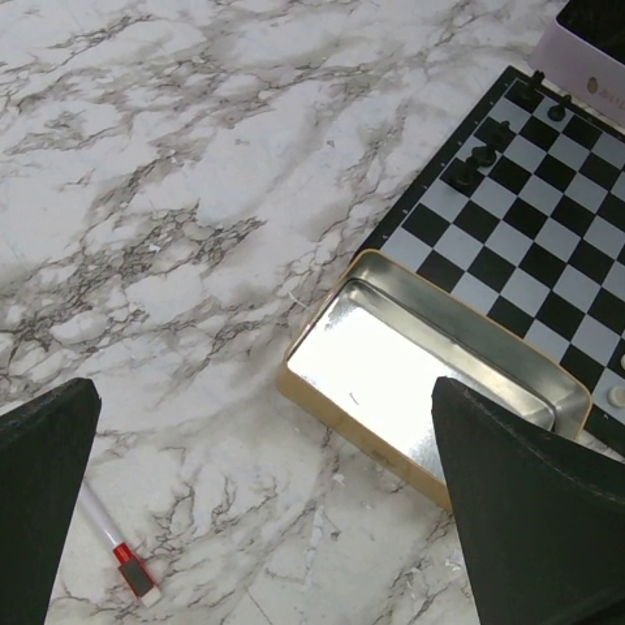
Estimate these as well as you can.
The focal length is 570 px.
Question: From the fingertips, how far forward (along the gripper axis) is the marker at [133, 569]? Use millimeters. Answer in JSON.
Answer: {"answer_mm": 23}

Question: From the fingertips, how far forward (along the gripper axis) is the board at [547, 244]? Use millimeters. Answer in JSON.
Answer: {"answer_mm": 265}

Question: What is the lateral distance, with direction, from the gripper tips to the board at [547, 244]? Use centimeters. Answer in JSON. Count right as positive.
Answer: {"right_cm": 22.3}

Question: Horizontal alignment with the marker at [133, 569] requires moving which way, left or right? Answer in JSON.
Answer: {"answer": "left"}

